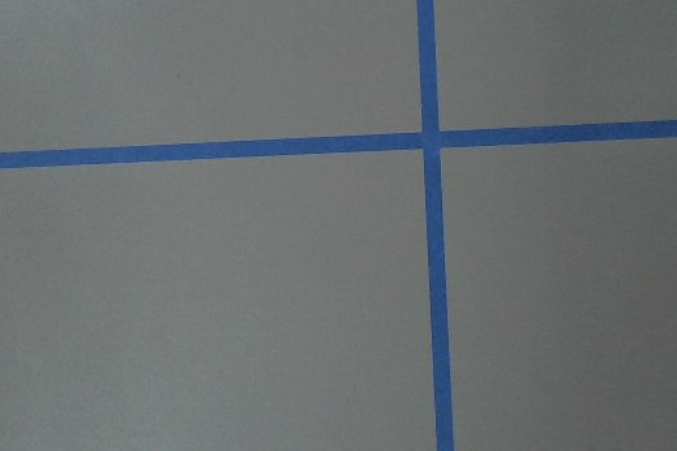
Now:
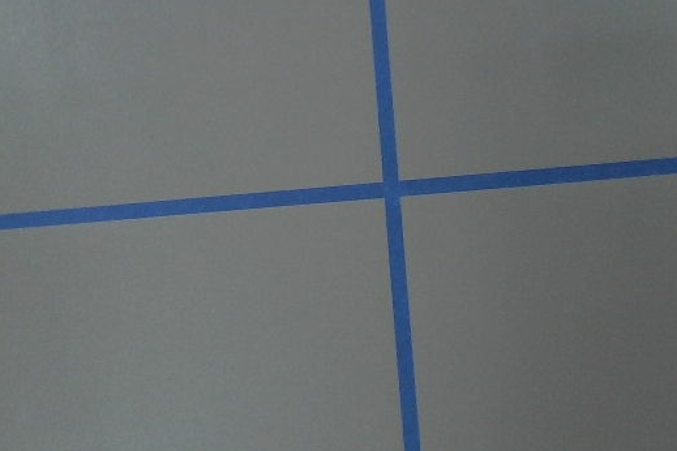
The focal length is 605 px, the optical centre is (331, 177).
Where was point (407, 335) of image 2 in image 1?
[441, 295]
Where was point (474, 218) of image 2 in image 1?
[518, 174]
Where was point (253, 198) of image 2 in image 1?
[283, 145]
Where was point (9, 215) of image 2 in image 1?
[23, 154]
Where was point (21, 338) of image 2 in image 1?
[32, 283]
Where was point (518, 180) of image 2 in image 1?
[567, 135]
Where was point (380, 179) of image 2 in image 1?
[419, 128]
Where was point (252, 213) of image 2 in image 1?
[281, 160]
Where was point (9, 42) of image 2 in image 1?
out of view
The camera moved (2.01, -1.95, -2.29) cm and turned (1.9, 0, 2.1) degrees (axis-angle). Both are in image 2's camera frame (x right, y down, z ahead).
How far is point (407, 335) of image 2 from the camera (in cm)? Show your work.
In image 1: (441, 295)
Lens distortion: small
Without the rotation = (441, 295) rotated by (-1.9, 0, -2.1) degrees = (446, 312)
Disparity in x = 446 - 407 = 39 px
Pixels from centre = 446 - 331 = 115 px
Depth = (focal length * move right - pixels from centre * move ahead) / disparity = (605 * 2.01 - 115 * (-2.29)) / 39 = (1216.05 - (-263.35)) / 39 = 1479.4 / 39 = 37.9 cm
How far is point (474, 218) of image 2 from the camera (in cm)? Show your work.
In image 1: (518, 174)
Lens distortion: small
Without the rotation = (518, 174) rotated by (-1.9, 0, -2.1) degrees = (518, 187)
Disparity in x = 518 - 474 = 44 px
Pixels from centre = 518 - 331 = 187 px
Depth = (focal length * move right - pixels from centre * move ahead) / disparity = (605 * 2.01 - 187 * (-2.29)) / 44 = (1216.05 - (-428.23)) / 44 = 1644.28 / 44 = 37.4 cm
